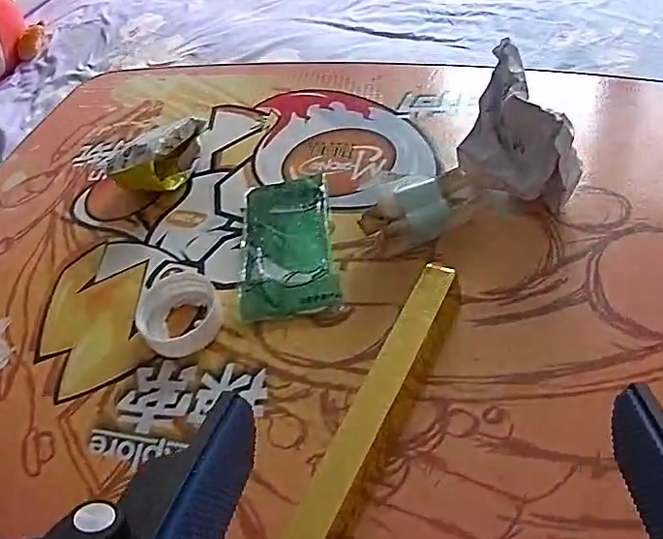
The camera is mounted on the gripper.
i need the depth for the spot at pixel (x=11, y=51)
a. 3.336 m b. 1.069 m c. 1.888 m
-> b.
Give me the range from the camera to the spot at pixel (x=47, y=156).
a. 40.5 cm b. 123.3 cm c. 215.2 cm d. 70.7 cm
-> a.
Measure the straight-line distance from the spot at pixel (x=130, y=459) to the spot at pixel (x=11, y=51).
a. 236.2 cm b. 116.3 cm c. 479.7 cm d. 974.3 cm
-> b.
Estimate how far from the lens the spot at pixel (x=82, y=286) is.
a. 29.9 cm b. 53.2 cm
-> a.
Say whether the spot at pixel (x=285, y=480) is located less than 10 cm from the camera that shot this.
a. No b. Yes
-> a.
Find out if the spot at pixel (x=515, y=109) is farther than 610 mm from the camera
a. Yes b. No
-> b.
